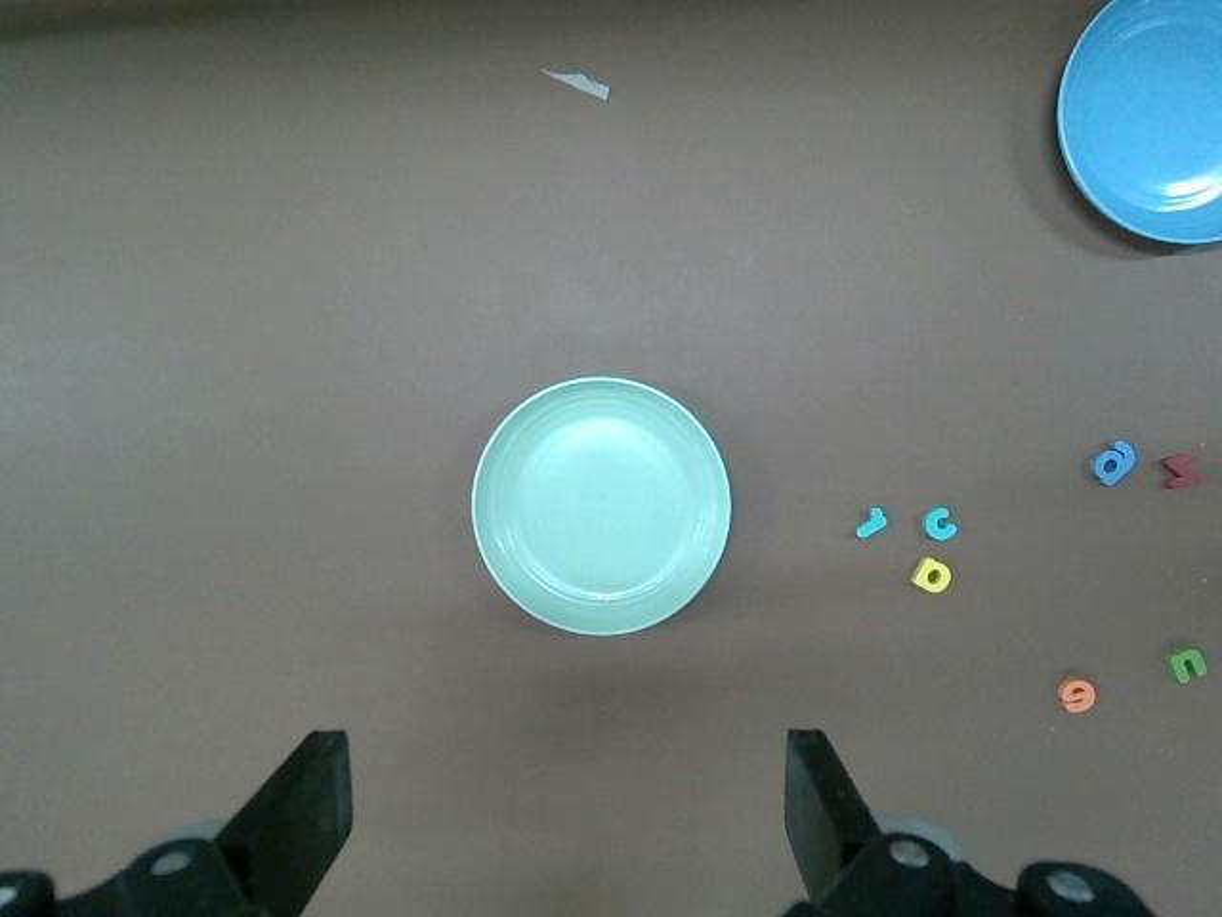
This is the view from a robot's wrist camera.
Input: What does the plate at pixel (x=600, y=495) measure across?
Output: ~19.6cm
